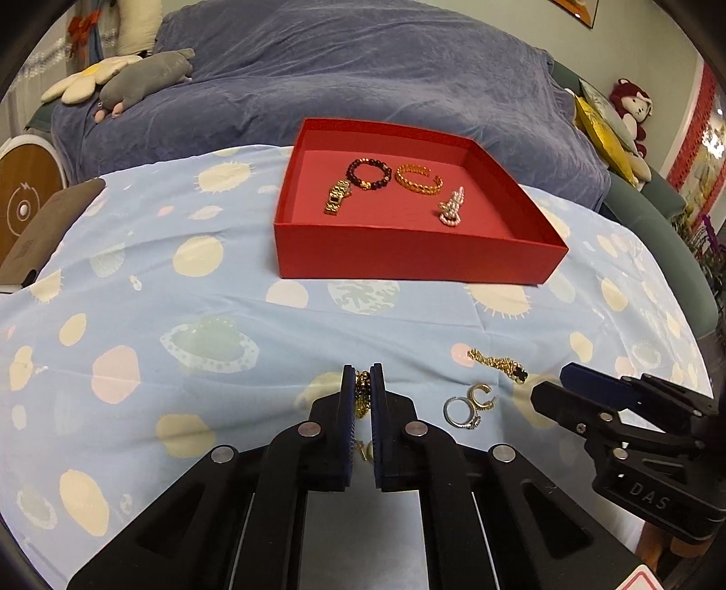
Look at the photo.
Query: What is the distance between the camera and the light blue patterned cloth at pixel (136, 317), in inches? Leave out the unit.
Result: 6.1
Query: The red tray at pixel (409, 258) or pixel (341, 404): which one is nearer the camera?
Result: pixel (341, 404)
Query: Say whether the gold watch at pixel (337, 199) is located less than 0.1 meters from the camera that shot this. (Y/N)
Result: N.
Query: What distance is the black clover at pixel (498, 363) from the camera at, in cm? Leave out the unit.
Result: 18.0
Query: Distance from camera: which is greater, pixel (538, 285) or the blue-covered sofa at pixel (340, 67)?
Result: blue-covered sofa at pixel (340, 67)
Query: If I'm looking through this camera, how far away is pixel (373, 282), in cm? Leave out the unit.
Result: 20.7
